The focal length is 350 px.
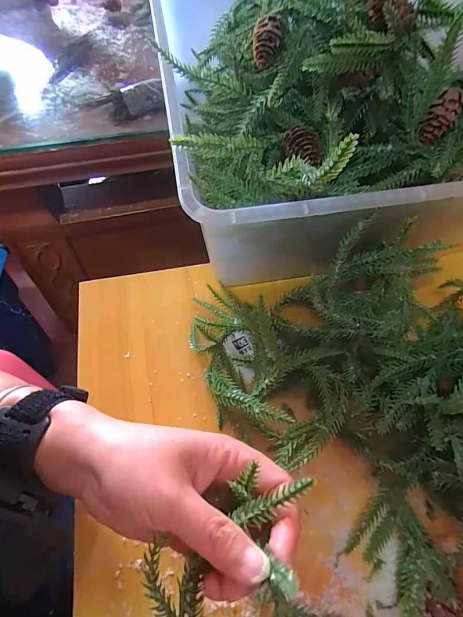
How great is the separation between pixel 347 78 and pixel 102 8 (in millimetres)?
663

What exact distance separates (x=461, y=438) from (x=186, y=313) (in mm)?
222

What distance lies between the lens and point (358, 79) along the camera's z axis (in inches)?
9.36

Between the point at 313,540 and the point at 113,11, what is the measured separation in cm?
84.1

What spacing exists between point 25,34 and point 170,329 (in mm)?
673

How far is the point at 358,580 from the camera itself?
0.224 metres

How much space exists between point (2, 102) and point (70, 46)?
0.197 metres

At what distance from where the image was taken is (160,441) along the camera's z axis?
0.191 meters

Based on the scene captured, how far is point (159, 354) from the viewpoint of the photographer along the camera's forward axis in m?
0.302

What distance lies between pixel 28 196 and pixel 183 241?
27.4 cm

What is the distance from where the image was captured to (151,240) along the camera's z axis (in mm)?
612

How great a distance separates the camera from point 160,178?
61.9 centimetres

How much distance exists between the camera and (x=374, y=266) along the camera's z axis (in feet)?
0.849

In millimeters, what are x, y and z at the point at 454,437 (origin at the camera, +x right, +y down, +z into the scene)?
(136, 79, 221)

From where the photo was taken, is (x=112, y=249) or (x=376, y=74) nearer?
(x=376, y=74)

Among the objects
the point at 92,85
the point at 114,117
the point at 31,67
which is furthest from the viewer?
the point at 31,67

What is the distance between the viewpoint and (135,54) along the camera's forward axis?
1.761 feet

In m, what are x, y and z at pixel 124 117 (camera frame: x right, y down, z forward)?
(-0.135, -0.240, 0.441)

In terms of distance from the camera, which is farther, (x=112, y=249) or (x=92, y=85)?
(x=112, y=249)

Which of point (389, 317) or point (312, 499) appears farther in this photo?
point (389, 317)

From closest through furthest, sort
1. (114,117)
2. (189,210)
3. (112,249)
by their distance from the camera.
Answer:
1. (189,210)
2. (114,117)
3. (112,249)

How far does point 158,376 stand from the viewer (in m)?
0.293

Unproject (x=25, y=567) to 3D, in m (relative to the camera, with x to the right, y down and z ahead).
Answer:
(-0.154, 0.193, 0.264)
